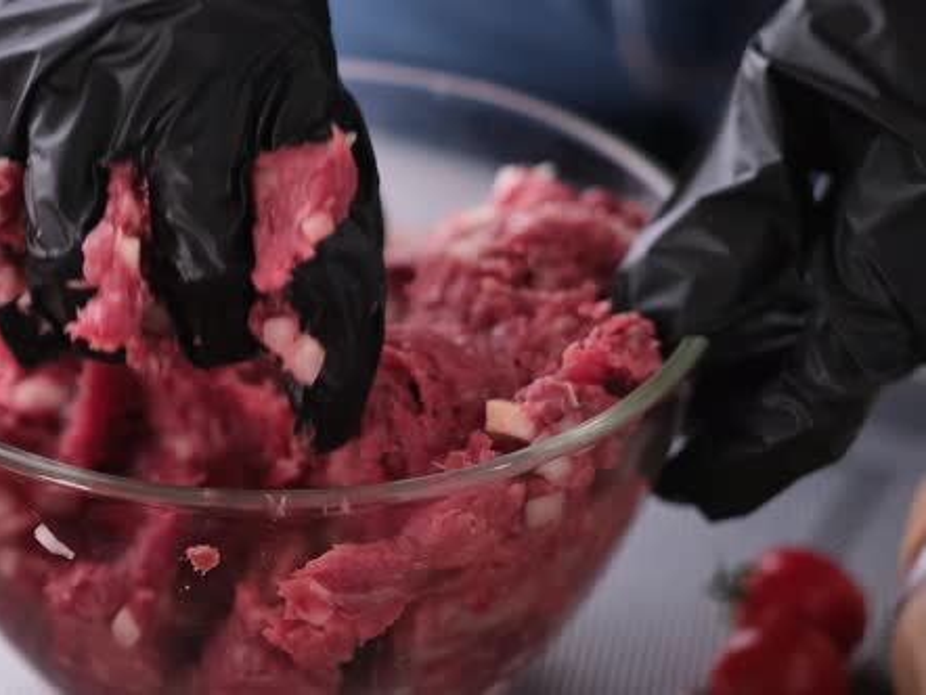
Q: What's the end-to-end length of the red vegetable @ x=801, y=595? A rough figure will do.
A: 4 cm
Q: Please tell me the depth of the red vegetable @ x=801, y=595 as seen from the camera. A rough figure will do.
A: 57 cm
Q: camera to the transparent glass bowl rim @ x=294, y=499 distance pls
A rough figure will do.
A: 45 cm
Q: Could you tell me how far apart the transparent glass bowl rim @ x=294, y=499 and the red vegetable @ x=801, y=595 really are? A rough figure will do.
A: 19 cm
